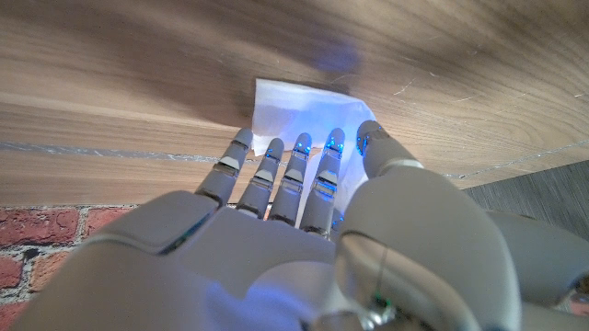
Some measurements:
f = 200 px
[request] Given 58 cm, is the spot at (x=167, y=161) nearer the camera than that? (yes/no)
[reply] Yes.
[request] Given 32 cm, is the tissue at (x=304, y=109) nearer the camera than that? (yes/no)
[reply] Yes.
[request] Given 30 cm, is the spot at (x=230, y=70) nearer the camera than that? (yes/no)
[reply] Yes.
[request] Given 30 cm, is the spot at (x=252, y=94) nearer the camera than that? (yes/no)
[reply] Yes.
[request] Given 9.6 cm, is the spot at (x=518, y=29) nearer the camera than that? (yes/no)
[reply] No.
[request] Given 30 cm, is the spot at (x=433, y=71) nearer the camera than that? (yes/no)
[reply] Yes.
